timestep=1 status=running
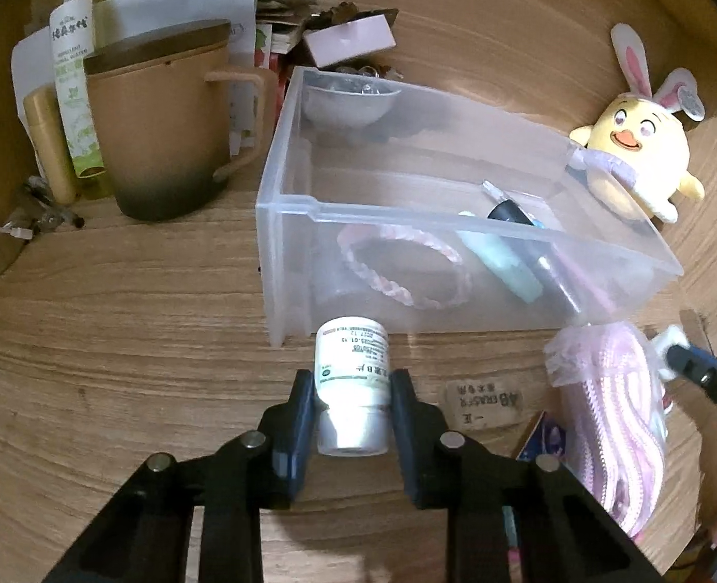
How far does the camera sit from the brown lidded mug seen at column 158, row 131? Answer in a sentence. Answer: From the lens, the brown lidded mug seen at column 158, row 131 is about 12.5 cm away.
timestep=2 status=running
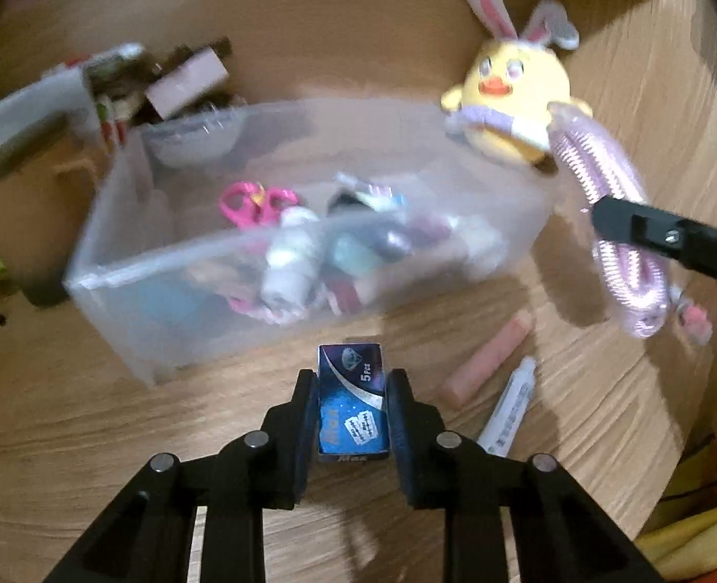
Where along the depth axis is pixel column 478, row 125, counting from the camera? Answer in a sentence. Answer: Relative to the camera, pixel column 478, row 125 sits at a depth of 32.4 cm.
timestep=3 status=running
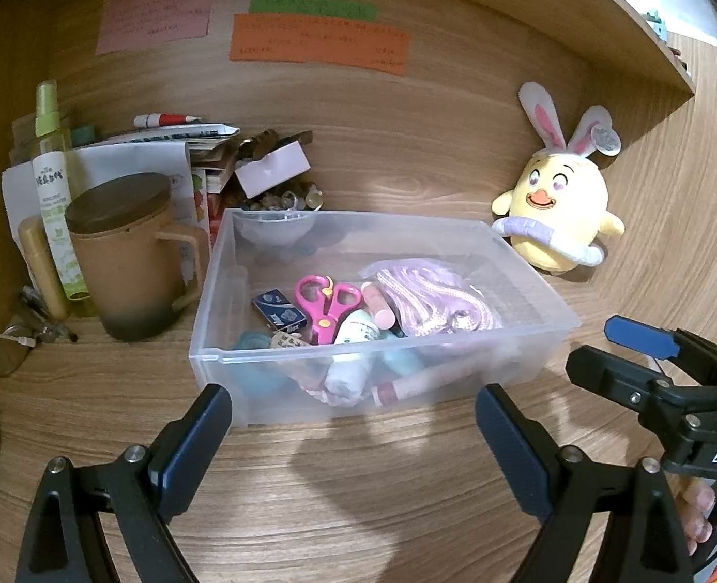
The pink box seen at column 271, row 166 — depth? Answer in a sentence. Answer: The range from the camera to the pink box seen at column 271, row 166 is 29.8 cm.
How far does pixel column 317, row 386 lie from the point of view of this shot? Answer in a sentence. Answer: The distance between the lens and pixel column 317, row 386 is 16.7 cm.
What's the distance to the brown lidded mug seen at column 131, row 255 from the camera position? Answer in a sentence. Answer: The depth of the brown lidded mug seen at column 131, row 255 is 17.5 cm.
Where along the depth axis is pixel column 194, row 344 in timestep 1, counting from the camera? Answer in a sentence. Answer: Seen from the camera, pixel column 194, row 344 in timestep 1 lies at a depth of 13.2 cm.
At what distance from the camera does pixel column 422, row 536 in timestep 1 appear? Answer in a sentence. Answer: The distance from the camera to pixel column 422, row 536 in timestep 1 is 9.7 cm.
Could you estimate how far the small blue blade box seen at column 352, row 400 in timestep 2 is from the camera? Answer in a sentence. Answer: Looking through the camera, the small blue blade box seen at column 352, row 400 in timestep 2 is about 12.0 cm away.
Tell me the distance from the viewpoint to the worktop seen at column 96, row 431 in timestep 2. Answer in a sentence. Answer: The worktop seen at column 96, row 431 in timestep 2 lies at roughly 10.9 cm from the camera.
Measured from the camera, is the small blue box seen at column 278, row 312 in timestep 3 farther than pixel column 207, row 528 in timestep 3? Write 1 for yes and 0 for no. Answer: 1
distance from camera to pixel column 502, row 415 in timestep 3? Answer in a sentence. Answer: From the lens, pixel column 502, row 415 in timestep 3 is about 9.0 cm away.
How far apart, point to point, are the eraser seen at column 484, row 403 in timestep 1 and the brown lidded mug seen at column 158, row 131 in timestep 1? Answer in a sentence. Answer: distance from the eraser seen at column 484, row 403 in timestep 1 to the brown lidded mug seen at column 158, row 131 in timestep 1 is roughly 20.7 cm
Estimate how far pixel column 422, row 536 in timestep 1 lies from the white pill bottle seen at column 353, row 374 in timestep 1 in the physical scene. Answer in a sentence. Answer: The vector from the white pill bottle seen at column 353, row 374 in timestep 1 to pixel column 422, row 536 in timestep 1 has a length of 7.4 cm.
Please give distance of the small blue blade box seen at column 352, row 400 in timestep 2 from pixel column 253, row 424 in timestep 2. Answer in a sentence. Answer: A straight line from the small blue blade box seen at column 352, row 400 in timestep 2 to pixel column 253, row 424 in timestep 2 would be 5.1 cm long.
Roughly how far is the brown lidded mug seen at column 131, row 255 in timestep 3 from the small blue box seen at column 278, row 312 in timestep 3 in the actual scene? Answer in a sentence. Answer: The actual distance between the brown lidded mug seen at column 131, row 255 in timestep 3 and the small blue box seen at column 278, row 312 in timestep 3 is close to 12.7 cm.
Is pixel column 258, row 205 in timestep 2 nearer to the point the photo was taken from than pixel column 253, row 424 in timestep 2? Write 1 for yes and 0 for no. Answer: 0
